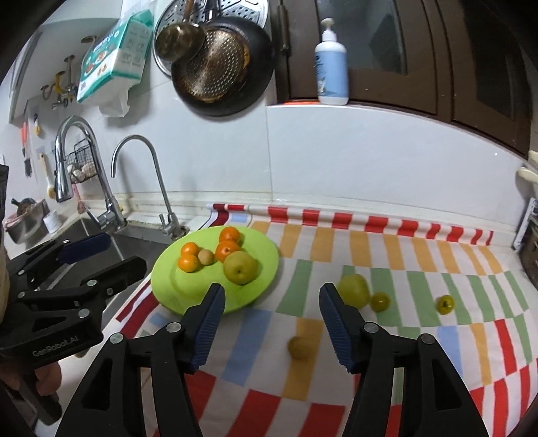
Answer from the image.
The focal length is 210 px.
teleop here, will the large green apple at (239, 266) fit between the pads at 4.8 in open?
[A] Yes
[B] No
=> [A] Yes
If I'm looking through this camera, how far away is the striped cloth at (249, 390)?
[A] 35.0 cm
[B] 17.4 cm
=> [B] 17.4 cm
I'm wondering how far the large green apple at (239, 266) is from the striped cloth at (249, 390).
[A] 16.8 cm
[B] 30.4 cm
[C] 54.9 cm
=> [A] 16.8 cm
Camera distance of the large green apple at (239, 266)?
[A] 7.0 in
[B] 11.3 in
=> [B] 11.3 in
